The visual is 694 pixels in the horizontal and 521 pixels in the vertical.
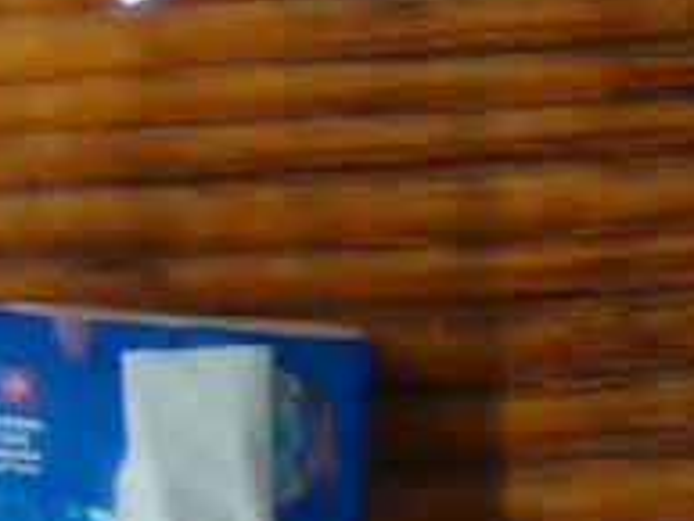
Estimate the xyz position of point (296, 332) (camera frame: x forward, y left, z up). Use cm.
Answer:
(37.3, 1.2, -1.6)

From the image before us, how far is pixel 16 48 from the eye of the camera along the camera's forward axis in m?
0.408

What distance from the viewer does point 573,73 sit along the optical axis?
1.338ft

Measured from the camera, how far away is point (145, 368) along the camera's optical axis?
1.104 ft

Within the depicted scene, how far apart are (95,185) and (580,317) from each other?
12.6 cm

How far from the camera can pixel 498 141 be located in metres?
0.407

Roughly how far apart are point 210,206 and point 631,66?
4.40 inches

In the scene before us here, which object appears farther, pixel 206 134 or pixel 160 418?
pixel 206 134

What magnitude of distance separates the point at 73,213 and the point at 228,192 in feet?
0.129

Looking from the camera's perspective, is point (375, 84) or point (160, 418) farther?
point (375, 84)

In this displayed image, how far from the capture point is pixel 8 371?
0.358 meters

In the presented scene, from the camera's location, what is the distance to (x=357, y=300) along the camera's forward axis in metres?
0.405

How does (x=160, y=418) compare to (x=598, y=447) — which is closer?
(x=160, y=418)

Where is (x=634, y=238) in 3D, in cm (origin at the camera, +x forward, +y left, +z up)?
(40.5, -7.2, 0.5)

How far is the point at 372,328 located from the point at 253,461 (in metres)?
0.073

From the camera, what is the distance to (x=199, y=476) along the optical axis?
337 millimetres

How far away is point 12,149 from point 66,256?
0.031m

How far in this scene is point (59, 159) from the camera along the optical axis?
0.407m

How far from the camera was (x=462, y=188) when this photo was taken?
40.6cm

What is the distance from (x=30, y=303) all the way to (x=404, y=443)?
3.91 inches

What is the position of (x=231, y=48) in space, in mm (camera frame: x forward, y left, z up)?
(409, 29, 54)
